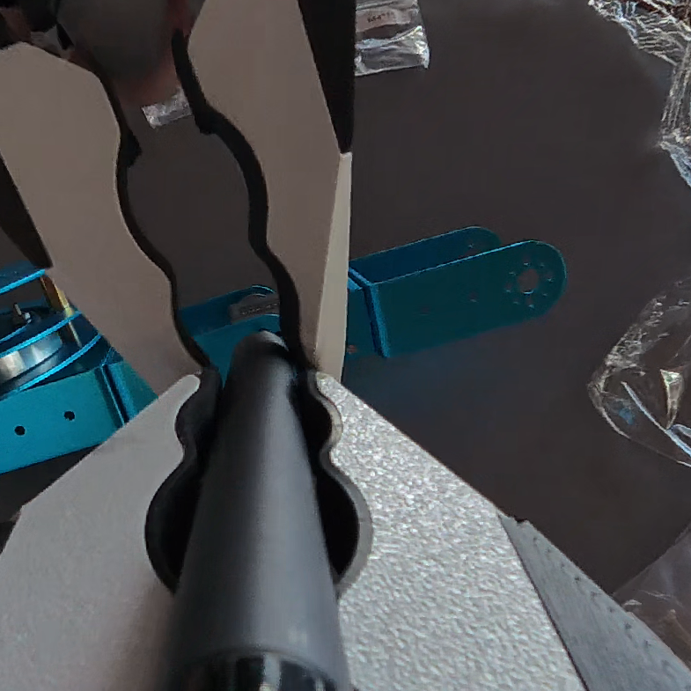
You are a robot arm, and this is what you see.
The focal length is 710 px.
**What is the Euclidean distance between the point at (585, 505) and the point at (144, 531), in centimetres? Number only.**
19.7

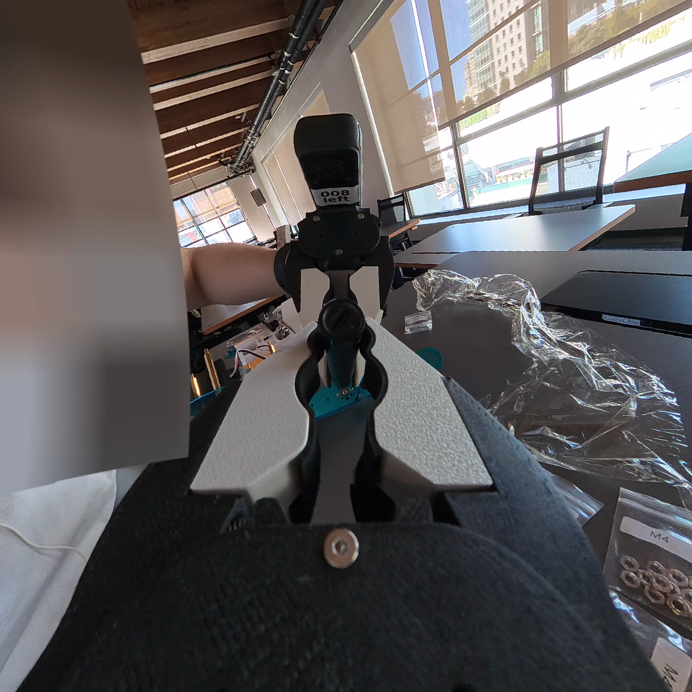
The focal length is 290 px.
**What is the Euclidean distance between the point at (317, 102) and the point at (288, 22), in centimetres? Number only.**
147.6

